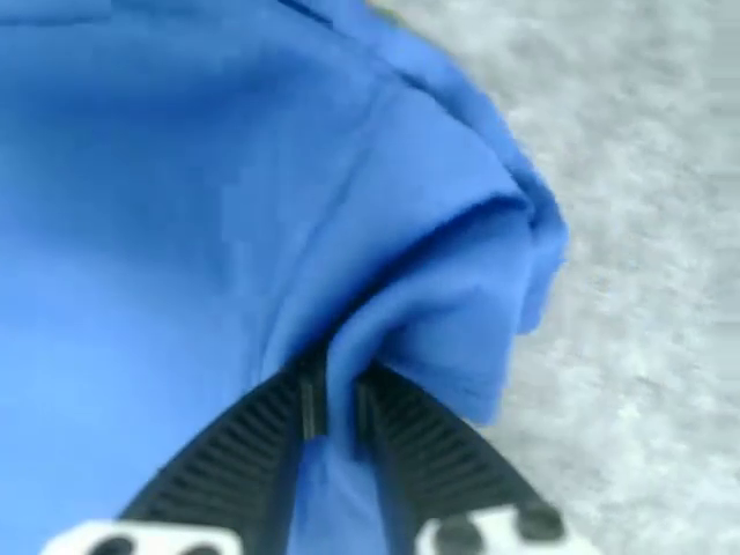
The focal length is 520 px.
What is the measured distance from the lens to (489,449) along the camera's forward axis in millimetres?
95

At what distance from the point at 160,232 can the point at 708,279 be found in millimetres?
141

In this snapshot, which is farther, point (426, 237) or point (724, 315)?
point (724, 315)

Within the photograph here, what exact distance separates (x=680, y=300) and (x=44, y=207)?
0.164 metres

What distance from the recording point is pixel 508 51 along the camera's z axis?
119 mm

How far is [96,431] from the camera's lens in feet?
0.489

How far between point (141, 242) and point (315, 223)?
0.146 ft

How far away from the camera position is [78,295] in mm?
136

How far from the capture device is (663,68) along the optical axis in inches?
4.70

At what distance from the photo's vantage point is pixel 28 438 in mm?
151

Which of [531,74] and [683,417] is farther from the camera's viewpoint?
[683,417]

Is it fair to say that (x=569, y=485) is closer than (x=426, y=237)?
No

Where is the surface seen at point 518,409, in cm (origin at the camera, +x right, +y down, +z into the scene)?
(4.3, 3.8, 15.1)

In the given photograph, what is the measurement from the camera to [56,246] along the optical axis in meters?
0.132

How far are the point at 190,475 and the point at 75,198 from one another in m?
0.078

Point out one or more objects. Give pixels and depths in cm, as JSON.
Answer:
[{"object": "blue shirt", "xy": [232, 209], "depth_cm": 12.7}]

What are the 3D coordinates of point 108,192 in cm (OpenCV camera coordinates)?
(-6.3, -2.1, 12.7)

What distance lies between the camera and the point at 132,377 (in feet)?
0.469
